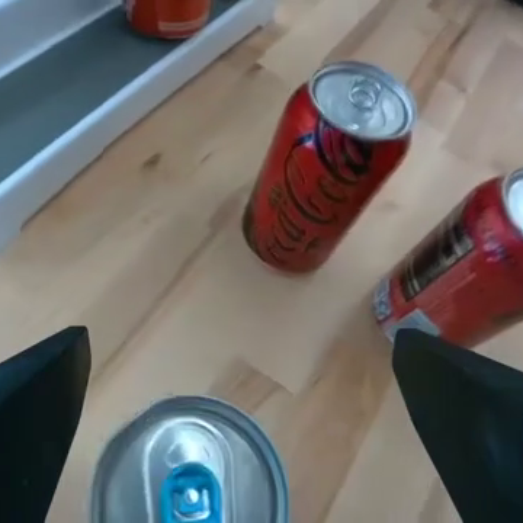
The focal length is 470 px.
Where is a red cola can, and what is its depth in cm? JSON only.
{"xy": [339, 146], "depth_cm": 21.6}
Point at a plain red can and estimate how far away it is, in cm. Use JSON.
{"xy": [169, 22], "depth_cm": 33.3}
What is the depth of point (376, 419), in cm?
27.3
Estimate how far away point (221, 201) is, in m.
0.335
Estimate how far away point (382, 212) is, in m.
0.353
